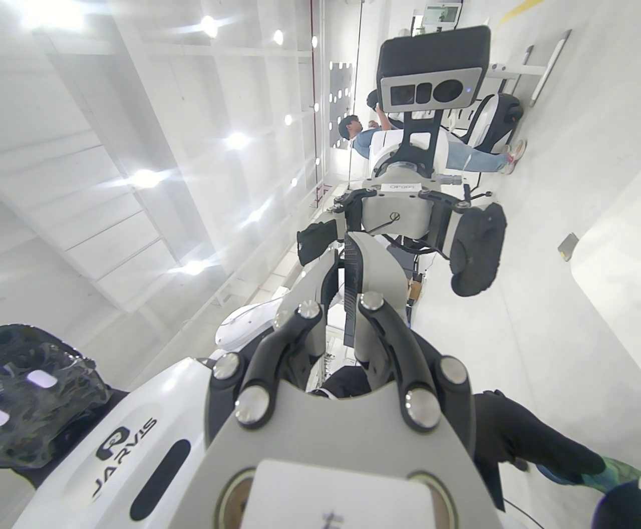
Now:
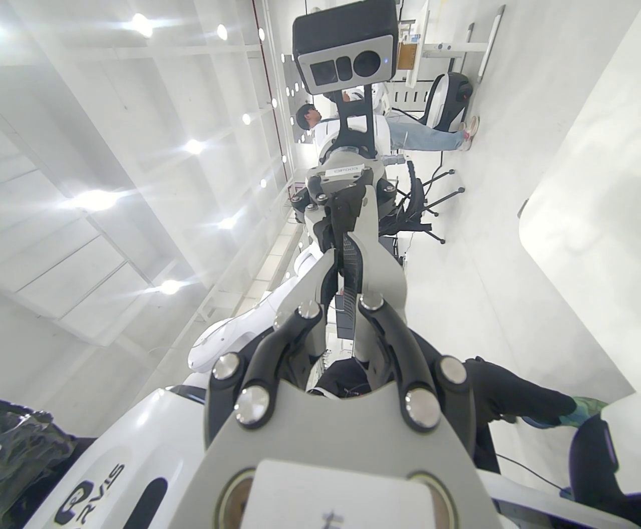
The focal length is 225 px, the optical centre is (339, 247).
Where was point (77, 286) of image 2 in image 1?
[116, 254]
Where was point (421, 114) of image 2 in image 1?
[464, 132]
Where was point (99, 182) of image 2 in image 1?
[150, 162]
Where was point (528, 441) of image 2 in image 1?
[538, 493]
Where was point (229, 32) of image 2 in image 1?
[284, 38]
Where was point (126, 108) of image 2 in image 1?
[184, 99]
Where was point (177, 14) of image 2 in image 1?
[240, 16]
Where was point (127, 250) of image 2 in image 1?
[163, 228]
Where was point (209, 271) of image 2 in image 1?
[231, 259]
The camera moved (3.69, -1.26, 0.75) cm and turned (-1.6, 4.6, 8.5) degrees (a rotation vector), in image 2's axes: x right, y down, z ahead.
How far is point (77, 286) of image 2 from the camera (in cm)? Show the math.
In image 1: (116, 254)
Lens distortion: small
Corrected for the turn = (116, 254) rotated by (1.6, -4.6, -8.5) degrees = (81, 285)
Shift in x = 81 - 77 = 4 px, too small to triangulate
Depth by eye ≈ 290.3 cm
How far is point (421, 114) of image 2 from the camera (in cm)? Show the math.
In image 1: (464, 132)
Lens distortion: small
Corrected for the turn = (464, 132) rotated by (1.6, -4.6, -8.5) degrees = (425, 113)
Shift in x = 425 - 421 = 4 px, too small to triangulate
Depth by eye ≈ 293.9 cm
